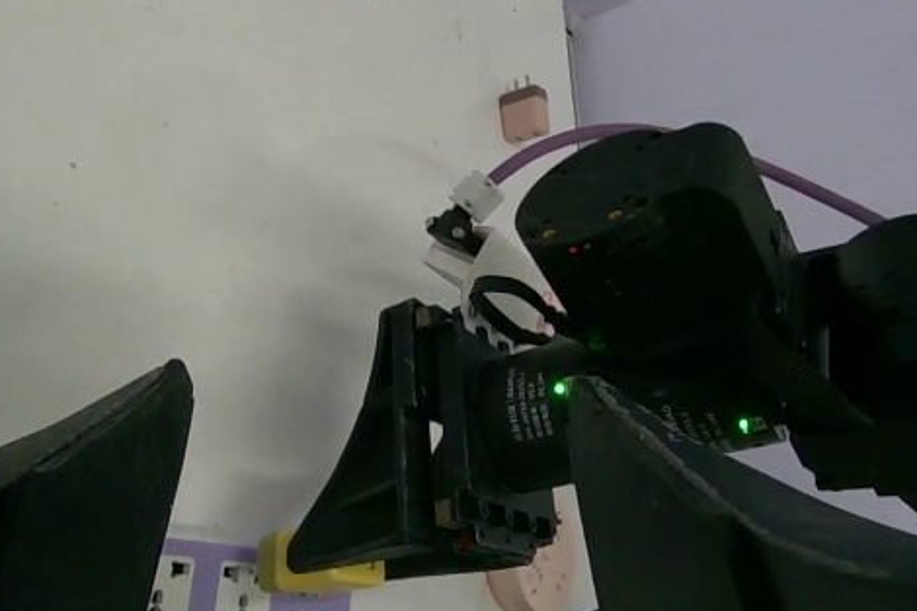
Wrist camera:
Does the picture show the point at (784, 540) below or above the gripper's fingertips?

Below

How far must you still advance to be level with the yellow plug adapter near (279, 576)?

4.1 cm

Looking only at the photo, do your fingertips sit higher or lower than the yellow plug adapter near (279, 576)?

Higher

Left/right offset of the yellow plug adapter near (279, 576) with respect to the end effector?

Left 5.4 cm

